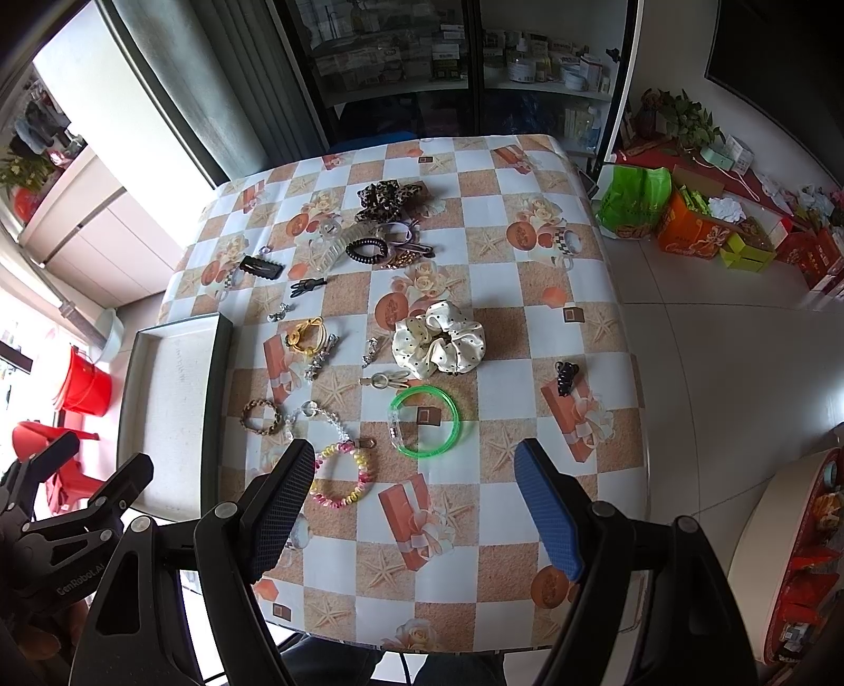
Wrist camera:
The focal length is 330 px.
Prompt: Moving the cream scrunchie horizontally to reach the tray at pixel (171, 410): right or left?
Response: left

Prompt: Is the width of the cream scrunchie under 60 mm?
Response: no

